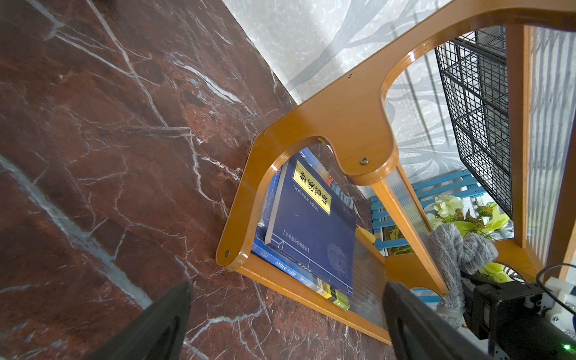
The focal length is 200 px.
Compute the x-y correction (end-effector frame, no approach) needed to point the gripper at the bookshelf.
right 2.2 in; up 1.9 in
How much more forward travel do the fingers need to be level with the yellow label?
approximately 7.5 in
Am I to the right of the dark blue book, meaning I should slide left? Answer yes or no.
no
What lateral offset separates the yellow label from the gripper's fingertips?
right 1.4 in
By how much should the gripper move forward to bring its tips level with the dark blue book?
approximately 5.6 in
